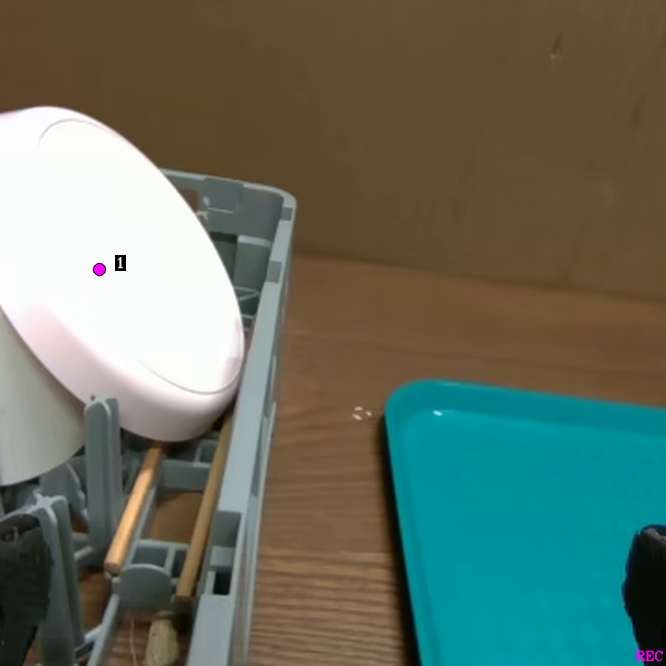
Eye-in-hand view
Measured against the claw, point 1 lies left.
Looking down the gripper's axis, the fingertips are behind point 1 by 174 millimeters.
